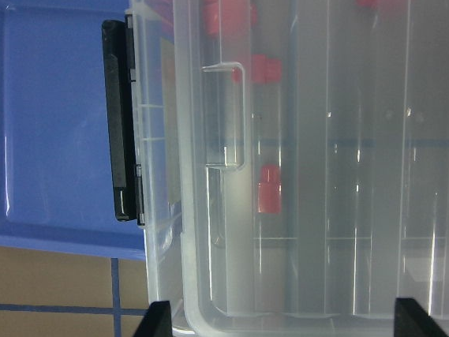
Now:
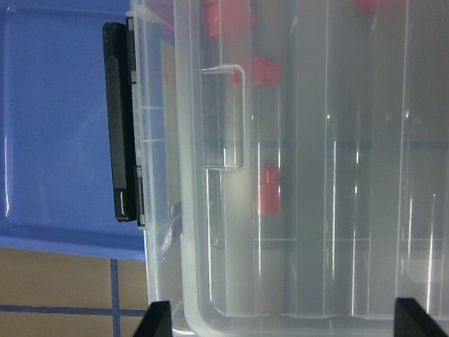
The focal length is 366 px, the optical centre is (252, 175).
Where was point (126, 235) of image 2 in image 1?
[127, 234]
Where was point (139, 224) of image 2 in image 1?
[139, 223]
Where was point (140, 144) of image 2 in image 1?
[139, 142]
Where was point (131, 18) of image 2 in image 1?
[130, 16]
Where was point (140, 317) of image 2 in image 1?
[140, 316]
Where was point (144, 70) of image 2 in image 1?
[144, 68]
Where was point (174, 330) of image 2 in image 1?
[175, 329]
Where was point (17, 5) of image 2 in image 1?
[16, 4]
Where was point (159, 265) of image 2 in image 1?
[159, 264]
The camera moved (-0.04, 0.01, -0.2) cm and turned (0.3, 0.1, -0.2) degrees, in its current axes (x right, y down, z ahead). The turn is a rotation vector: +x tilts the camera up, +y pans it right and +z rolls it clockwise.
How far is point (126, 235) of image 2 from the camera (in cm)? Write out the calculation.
In image 1: (127, 234)
Lens distortion: small
With the camera's turn undone = (127, 234) rotated by (-0.3, -0.1, 0.2) degrees = (126, 236)
Shift in y = 236 - 235 = 1 px, too small to triangulate
Depth: about 48.7 cm
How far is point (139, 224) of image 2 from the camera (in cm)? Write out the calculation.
In image 1: (139, 223)
Lens distortion: small
With the camera's turn undone = (139, 223) rotated by (-0.3, -0.1, 0.2) degrees = (138, 225)
Shift in x = 138 - 139 = -1 px, too small to triangulate
Depth: about 32.0 cm
